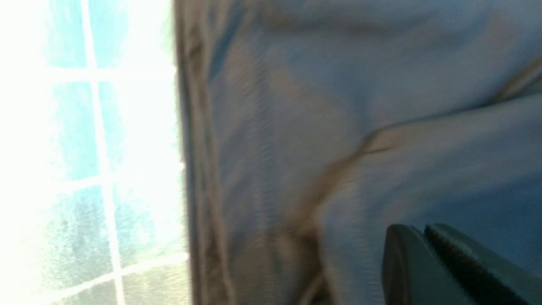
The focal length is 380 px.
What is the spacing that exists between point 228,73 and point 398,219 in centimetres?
9.9

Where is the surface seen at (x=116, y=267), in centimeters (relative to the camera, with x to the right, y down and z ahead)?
(-6.3, 4.4, 15.4)

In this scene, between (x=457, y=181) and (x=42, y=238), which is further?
(x=457, y=181)

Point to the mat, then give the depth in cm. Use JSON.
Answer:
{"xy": [84, 148], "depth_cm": 14.4}

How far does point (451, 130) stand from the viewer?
0.577ft

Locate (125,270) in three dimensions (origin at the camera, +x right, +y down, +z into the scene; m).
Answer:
(-0.060, 0.046, 0.156)

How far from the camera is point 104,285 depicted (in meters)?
0.152

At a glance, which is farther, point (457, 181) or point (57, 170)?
point (457, 181)

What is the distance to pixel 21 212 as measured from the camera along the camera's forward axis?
0.138m

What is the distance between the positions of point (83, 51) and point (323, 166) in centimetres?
10.4

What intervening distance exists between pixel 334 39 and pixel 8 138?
128 millimetres

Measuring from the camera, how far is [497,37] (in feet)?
0.597

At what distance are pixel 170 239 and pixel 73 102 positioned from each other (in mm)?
66

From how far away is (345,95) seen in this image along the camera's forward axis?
0.166 m

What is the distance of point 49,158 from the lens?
5.48 inches

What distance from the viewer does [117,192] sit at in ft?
0.499

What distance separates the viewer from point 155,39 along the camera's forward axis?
15.1 cm
